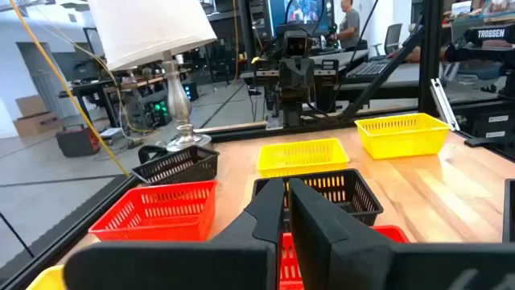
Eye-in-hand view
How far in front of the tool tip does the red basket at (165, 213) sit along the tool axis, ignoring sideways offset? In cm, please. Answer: Measured along the approach axis, the fingertips are short of the red basket at (165, 213) by 27.1 centimeters.
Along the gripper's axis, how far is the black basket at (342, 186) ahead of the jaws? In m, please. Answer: The forward distance from the fingertips along the gripper's axis to the black basket at (342, 186) is 0.252 meters.
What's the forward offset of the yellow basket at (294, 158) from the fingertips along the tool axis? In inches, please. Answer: For the fingertips to be even with the yellow basket at (294, 158), the arm must advance 15.4 inches.
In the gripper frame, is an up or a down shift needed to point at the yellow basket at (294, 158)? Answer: In the gripper's frame, pointing straight at the yellow basket at (294, 158) requires the gripper to move down.
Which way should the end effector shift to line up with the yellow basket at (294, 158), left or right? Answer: Relative to my fingers, the yellow basket at (294, 158) is on my right.
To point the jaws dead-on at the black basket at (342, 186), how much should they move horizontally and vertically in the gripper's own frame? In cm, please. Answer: The sideways and vertical offset from the gripper's axis to the black basket at (342, 186) is 11.3 centimeters to the right and 13.3 centimeters down.
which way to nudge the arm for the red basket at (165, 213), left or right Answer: To grasp the red basket at (165, 213), the jaws have to slide left.
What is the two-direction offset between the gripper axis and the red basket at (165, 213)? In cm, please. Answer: To line the gripper up with the red basket at (165, 213) in its own frame, it should move 16.8 centimeters to the left and 19.4 centimeters down.
